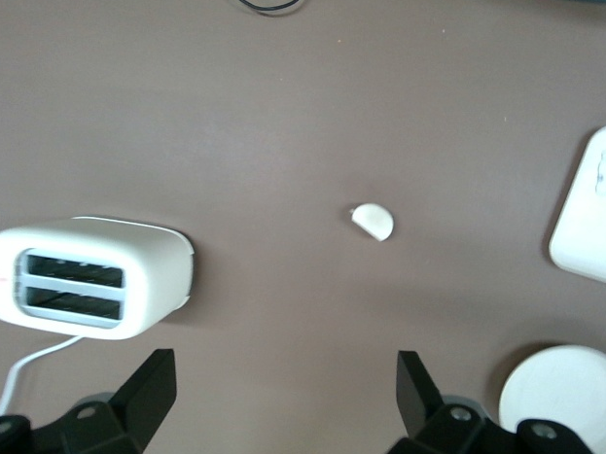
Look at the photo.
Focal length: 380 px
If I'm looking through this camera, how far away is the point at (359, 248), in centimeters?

60 centimeters.

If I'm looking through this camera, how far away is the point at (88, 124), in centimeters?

62 centimeters.

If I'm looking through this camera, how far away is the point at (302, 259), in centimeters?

61 centimeters.

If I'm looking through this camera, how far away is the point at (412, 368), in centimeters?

13 centimeters.

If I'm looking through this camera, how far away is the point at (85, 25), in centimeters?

60 centimeters.

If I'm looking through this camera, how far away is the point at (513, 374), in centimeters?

59 centimeters.

